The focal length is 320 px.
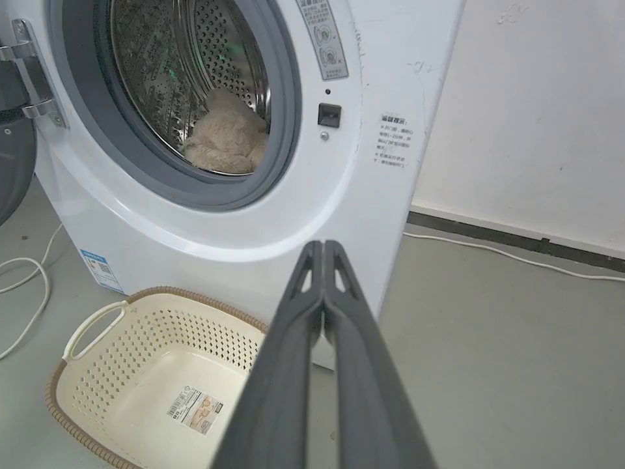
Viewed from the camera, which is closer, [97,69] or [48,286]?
[97,69]

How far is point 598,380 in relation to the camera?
605mm

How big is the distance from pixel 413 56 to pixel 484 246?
2.544 ft

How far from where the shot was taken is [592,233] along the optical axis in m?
0.794

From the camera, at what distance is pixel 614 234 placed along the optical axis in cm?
77.3

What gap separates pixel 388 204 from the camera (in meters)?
0.331

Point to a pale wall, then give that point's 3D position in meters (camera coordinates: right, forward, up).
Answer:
(584, 98), at (0.571, 0.639, 0.285)

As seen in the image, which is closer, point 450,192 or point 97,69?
point 97,69

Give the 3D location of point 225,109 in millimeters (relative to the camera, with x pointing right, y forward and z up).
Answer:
(-159, 576, 228)

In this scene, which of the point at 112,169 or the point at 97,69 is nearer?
the point at 97,69

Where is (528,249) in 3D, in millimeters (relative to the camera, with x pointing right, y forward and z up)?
(599, 869, -40)

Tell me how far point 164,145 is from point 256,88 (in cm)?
23.4

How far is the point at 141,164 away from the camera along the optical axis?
475 millimetres

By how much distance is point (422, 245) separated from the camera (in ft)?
2.946

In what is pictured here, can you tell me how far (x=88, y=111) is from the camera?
1.406 feet

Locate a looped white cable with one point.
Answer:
(47, 288)

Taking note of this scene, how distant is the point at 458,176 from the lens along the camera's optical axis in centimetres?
83.5

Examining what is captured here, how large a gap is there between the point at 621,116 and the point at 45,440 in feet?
4.092

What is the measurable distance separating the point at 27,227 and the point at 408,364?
1.104 m
